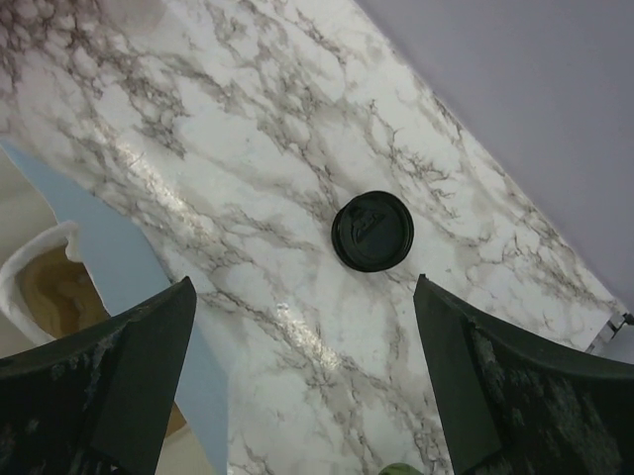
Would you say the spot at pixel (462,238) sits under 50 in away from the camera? Yes.
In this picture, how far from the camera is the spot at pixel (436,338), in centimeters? The spot at pixel (436,338) appears at a camera distance of 12.3 cm.
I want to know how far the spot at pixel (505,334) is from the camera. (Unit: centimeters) The spot at pixel (505,334) has a depth from the camera of 9.0 cm.
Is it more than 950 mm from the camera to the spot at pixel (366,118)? No.
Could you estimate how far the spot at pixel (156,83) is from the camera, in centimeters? The spot at pixel (156,83) is at a depth of 48.0 cm.
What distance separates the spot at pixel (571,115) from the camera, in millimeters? Along the camera's viewing axis, the spot at pixel (571,115) is 432 mm out.
